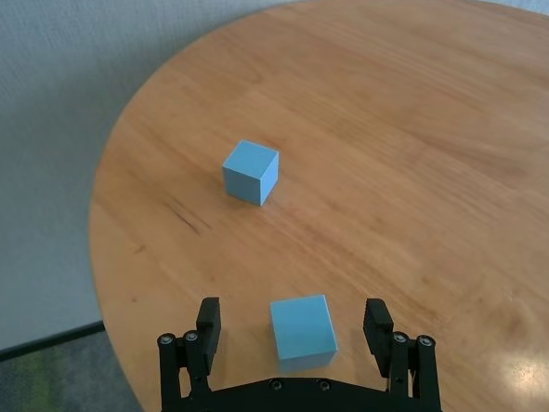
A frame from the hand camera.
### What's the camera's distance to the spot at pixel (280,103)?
34.6 centimetres

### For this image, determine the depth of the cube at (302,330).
18.2 centimetres

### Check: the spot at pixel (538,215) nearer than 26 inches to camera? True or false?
true

